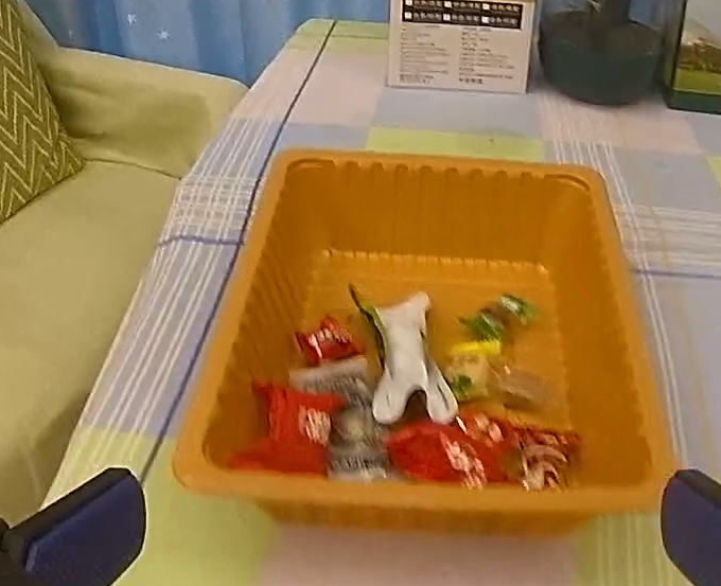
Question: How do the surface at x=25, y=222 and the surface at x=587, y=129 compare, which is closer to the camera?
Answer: surface at x=587, y=129

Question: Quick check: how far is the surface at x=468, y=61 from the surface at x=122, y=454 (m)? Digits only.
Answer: 0.485

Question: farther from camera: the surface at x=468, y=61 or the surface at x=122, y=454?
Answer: surface at x=468, y=61

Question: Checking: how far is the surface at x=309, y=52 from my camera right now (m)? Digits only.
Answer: 0.797

